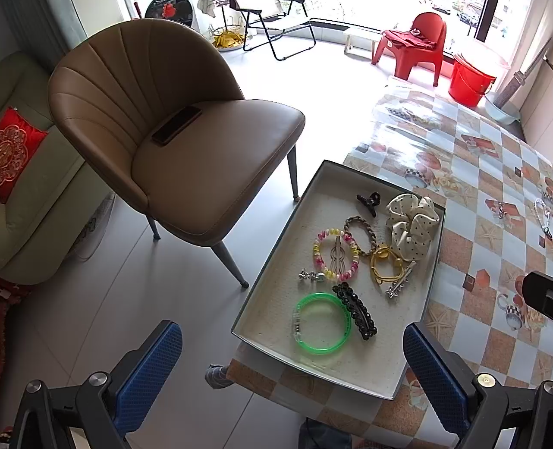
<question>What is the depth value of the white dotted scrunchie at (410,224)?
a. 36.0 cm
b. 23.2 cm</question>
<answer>a.</answer>
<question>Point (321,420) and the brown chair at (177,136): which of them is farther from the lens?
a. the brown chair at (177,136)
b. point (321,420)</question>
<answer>a.</answer>
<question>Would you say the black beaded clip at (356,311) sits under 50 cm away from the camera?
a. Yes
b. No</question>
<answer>a.</answer>
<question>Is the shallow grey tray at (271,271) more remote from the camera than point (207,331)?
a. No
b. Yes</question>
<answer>a.</answer>
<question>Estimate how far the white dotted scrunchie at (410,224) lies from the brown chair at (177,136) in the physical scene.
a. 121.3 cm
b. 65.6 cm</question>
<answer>b.</answer>
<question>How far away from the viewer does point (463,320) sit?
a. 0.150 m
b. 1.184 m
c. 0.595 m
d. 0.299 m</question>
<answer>d.</answer>
